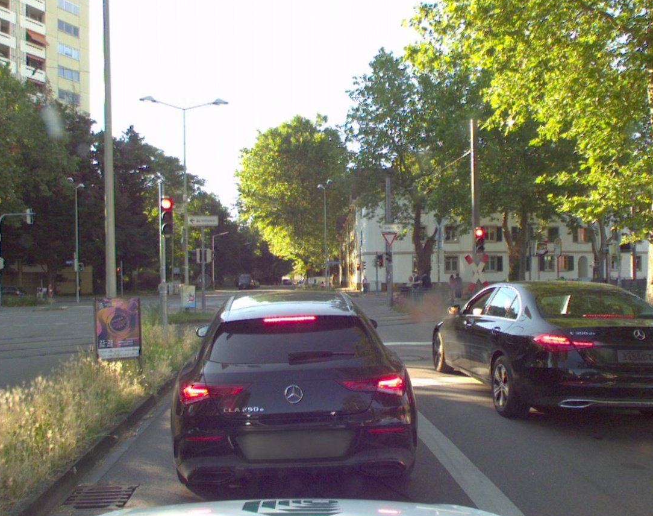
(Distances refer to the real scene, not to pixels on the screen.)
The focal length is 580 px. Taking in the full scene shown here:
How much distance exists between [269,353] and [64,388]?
12.4 ft

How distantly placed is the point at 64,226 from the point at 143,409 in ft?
166

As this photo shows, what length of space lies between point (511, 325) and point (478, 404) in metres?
1.22

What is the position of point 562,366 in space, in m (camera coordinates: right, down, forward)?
(2.13, 0.99, 5.50)

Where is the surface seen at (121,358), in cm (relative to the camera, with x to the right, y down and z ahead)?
(-298, 143, 817)

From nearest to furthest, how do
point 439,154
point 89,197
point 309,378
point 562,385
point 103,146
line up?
point 309,378, point 562,385, point 103,146, point 439,154, point 89,197

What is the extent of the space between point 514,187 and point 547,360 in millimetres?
28526

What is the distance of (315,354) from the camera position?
152 inches

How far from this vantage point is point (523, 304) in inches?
251

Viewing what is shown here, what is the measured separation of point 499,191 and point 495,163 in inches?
62.5

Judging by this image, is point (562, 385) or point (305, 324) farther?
point (562, 385)

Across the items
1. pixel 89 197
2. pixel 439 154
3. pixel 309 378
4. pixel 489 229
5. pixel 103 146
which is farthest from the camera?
pixel 489 229

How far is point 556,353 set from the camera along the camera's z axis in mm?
5561

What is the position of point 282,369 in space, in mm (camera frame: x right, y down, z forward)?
(-293, 699, 3668)

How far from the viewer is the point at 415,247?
47486 mm

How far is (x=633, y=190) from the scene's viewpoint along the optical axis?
14.9m

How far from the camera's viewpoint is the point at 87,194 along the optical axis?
54773 mm

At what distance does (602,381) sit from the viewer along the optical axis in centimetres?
546

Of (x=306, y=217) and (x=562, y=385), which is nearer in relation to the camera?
(x=562, y=385)

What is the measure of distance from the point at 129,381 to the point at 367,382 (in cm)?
403

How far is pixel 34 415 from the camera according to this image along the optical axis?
501 cm

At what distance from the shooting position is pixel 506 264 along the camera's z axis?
198 ft

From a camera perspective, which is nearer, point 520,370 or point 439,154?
point 520,370
